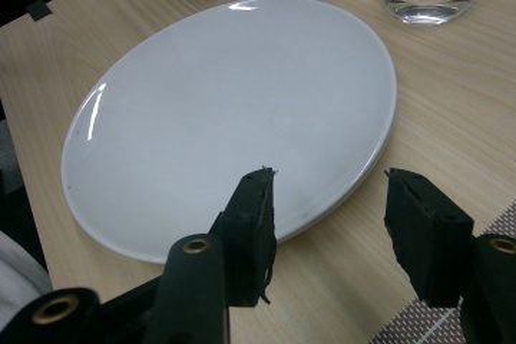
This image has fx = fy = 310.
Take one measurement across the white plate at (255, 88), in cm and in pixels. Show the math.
Real span ~ 19.4 cm
Opposite edges: (63, 156), (396, 97)
Apparent span = sqrt((396 - 63)**2 + (156 - 97)**2) = 338 px
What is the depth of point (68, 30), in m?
0.32
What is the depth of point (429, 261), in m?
0.07
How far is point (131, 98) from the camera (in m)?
0.22
